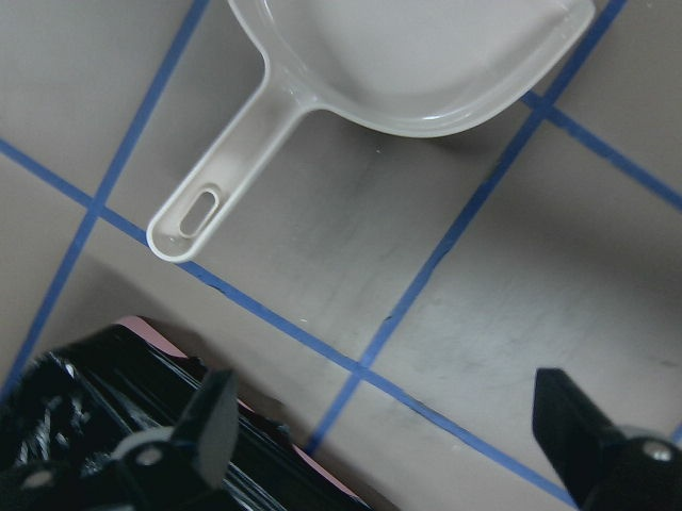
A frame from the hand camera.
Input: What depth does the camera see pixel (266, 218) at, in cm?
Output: 37.1 centimetres
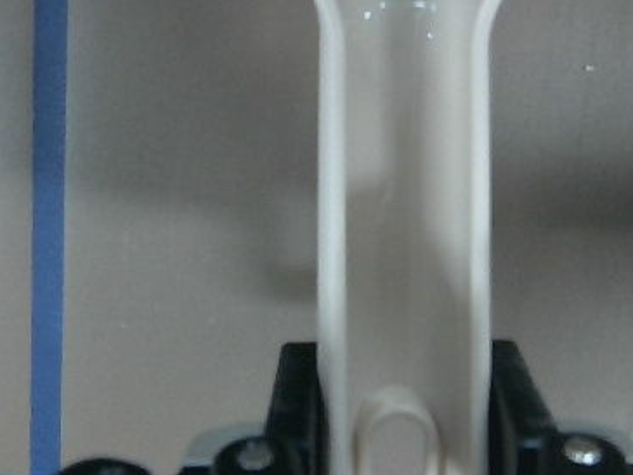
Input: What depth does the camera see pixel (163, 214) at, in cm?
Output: 24.9 centimetres
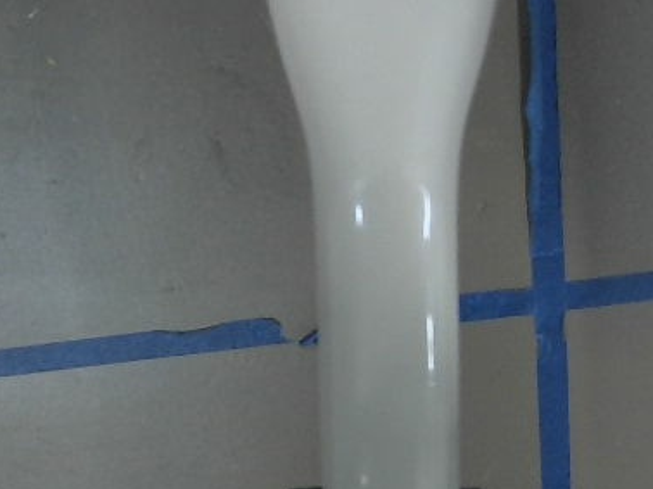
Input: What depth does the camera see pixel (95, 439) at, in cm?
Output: 27.1 centimetres
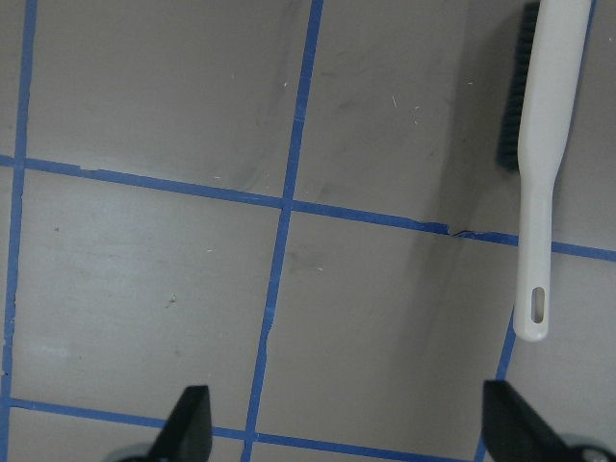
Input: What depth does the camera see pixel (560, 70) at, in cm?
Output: 34.7 centimetres
